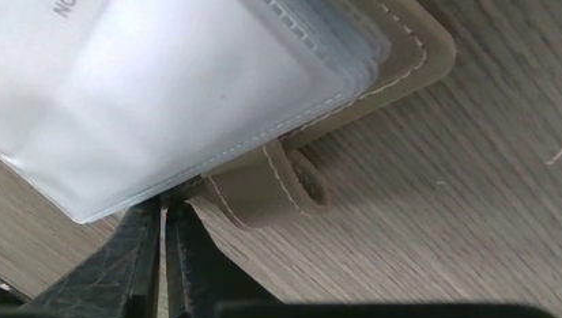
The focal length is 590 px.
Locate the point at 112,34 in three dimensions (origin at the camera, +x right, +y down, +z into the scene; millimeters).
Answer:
(-27, -20, 91)

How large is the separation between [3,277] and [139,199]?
6.58 inches

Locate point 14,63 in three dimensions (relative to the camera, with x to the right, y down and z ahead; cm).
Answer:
(-4.9, -1.8, 10.2)

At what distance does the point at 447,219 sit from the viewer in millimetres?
130

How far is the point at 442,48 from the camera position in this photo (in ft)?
0.305

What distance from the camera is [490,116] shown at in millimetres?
104

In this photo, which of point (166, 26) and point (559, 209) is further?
point (559, 209)

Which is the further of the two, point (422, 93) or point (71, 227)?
point (71, 227)

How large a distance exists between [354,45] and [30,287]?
0.221 metres

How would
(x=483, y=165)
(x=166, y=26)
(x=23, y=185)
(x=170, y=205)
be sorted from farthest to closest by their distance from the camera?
(x=23, y=185)
(x=170, y=205)
(x=483, y=165)
(x=166, y=26)

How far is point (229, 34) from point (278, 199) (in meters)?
0.054

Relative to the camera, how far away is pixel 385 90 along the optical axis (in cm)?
10.2

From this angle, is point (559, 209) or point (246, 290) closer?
point (246, 290)

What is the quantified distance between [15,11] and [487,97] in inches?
3.07

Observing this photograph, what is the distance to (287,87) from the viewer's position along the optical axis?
3.52 inches

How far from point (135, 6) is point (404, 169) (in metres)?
0.062

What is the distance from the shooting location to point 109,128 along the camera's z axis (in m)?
0.110

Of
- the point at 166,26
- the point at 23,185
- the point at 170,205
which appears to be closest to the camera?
the point at 166,26

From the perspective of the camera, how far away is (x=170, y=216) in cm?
13.0

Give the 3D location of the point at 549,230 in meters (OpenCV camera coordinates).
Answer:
(0.050, 0.014, 0.124)

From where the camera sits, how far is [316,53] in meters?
0.084

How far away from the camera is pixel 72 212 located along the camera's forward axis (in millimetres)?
142
